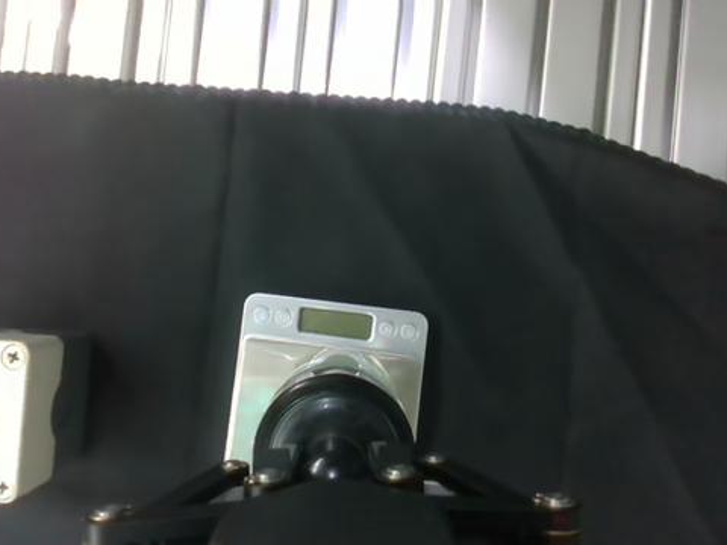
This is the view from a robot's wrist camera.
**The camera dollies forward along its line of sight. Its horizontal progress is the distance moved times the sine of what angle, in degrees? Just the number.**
3

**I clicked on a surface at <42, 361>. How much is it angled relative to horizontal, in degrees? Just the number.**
89

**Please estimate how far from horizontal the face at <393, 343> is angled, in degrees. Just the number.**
1

